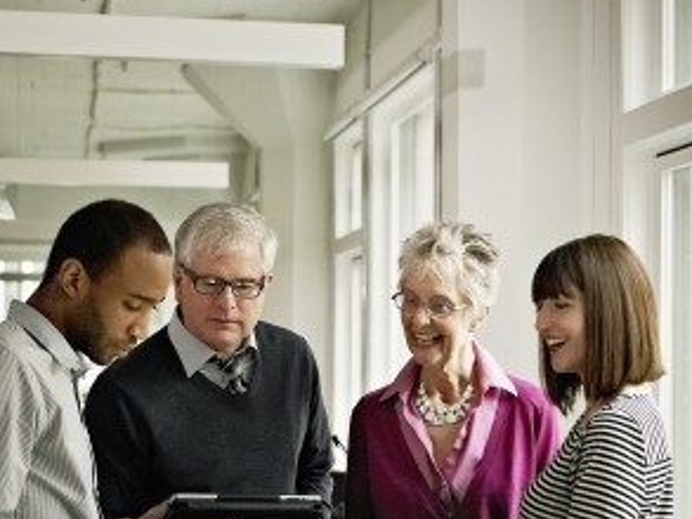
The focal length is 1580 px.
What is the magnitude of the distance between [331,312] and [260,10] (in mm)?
916

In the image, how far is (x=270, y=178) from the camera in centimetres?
490

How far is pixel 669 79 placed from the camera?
4203 mm

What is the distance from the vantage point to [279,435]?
8.46ft

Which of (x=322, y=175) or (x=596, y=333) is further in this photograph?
(x=322, y=175)

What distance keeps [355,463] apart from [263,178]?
2321 millimetres

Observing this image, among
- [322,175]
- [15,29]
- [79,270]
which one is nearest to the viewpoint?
[79,270]

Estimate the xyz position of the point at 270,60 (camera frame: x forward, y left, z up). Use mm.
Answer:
(4287, 195, 524)

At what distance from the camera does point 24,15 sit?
417 centimetres

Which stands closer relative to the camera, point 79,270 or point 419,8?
point 79,270

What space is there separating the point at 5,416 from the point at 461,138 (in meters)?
2.52

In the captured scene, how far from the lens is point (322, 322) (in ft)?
15.9

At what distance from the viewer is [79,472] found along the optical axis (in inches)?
87.9

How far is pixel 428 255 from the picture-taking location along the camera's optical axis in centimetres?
260

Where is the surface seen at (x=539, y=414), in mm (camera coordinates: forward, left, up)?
(2626, -323, -258)

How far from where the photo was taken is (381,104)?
497 centimetres

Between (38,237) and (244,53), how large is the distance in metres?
0.85

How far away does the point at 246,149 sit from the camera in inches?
191

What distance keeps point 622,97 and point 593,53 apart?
0.22 m

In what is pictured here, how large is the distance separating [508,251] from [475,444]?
1.89 meters

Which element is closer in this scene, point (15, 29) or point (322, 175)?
point (15, 29)

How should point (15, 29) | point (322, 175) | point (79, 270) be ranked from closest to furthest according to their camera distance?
1. point (79, 270)
2. point (15, 29)
3. point (322, 175)

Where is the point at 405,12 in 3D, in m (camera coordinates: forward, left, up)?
(4.72, -0.18, 0.72)
